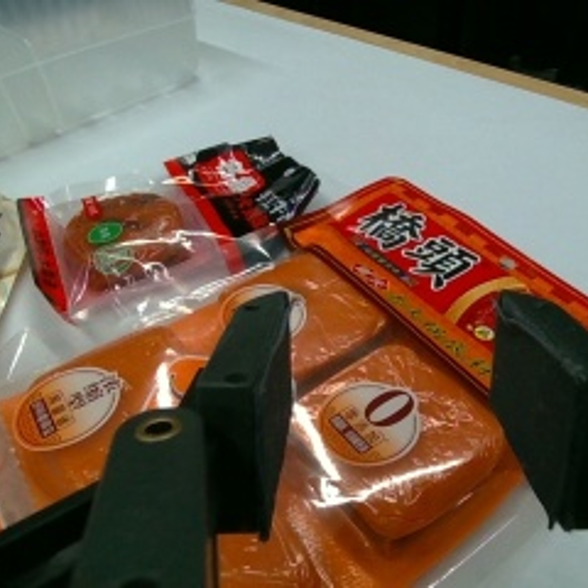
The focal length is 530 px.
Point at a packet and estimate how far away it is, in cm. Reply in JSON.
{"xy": [140, 238], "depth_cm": 25.9}
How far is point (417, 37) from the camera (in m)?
1.605
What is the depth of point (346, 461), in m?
0.172
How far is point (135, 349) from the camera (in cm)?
20.3
